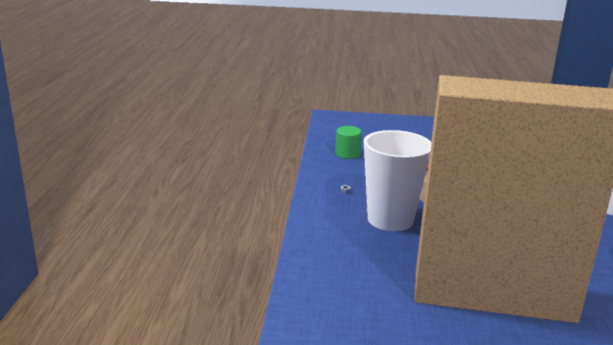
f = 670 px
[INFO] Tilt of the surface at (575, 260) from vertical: 0°
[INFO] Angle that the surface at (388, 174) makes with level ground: 83°
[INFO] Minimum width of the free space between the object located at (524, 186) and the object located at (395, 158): 6.0 centimeters
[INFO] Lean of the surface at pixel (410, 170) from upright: 7°
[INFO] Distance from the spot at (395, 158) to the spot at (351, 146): 19.3 centimeters
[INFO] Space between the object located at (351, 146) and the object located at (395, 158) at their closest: 12.4 centimeters
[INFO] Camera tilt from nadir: 65°
